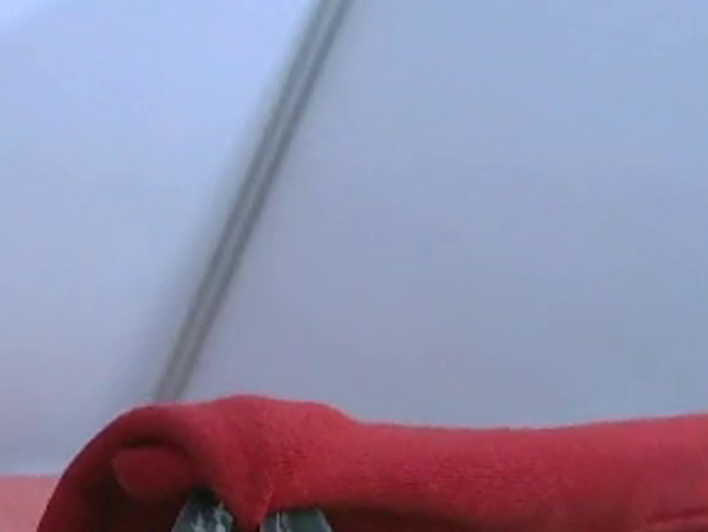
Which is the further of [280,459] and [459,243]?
[459,243]

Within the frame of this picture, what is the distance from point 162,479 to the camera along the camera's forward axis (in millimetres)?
135

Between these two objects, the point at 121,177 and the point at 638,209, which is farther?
the point at 121,177

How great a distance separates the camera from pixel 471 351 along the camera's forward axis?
107.6 cm

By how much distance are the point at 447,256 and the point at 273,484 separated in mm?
981

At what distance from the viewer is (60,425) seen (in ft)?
3.906

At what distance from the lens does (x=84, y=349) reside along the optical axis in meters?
1.162

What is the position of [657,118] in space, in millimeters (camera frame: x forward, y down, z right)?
(985, -141, 295)

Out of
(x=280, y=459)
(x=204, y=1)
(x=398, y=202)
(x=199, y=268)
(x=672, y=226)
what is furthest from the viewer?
(x=199, y=268)

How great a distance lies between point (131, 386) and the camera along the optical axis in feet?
4.145

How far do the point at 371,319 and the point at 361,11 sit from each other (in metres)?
0.367

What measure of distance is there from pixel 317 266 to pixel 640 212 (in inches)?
15.47

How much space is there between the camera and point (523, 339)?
3.428ft

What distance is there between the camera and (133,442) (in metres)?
0.137

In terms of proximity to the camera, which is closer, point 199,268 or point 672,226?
point 672,226

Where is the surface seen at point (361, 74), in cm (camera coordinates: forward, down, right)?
(117.8, -22.5, 0.7)

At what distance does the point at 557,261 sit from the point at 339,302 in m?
0.277

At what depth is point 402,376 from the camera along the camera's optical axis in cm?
112.1

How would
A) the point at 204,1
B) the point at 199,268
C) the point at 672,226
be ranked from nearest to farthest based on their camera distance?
the point at 672,226, the point at 204,1, the point at 199,268

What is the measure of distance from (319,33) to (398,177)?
209 millimetres

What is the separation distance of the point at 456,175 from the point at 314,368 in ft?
0.961

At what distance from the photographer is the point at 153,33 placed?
101.7cm

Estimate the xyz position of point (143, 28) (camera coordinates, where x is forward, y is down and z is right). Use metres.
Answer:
(1.003, -0.243, -0.218)
